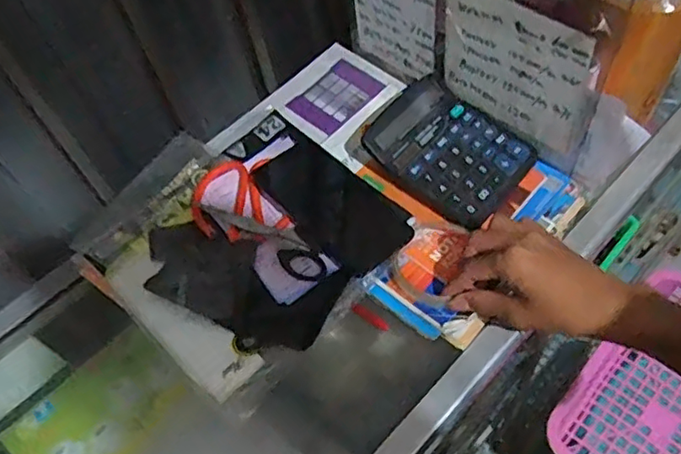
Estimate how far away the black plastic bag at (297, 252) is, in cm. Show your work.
Edge pixels: (337, 160), (193, 312)
Real size ~ 19.9 cm
Size in pixels = sqrt((337 - 193)**2 + (312 - 160)**2) = 209 px
Focal length ~ 590 px
Depth = focal length * real size / size in pixels = 590 * 19.9 / 209 = 56.2 cm
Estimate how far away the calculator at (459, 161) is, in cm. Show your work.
Edge pixels: (385, 108), (508, 197)
Real size ~ 15.2 cm
Size in pixels = sqrt((508 - 385)**2 + (197 - 108)**2) = 152 px
Depth = focal length * real size / size in pixels = 590 * 15.2 / 152 = 59.0 cm
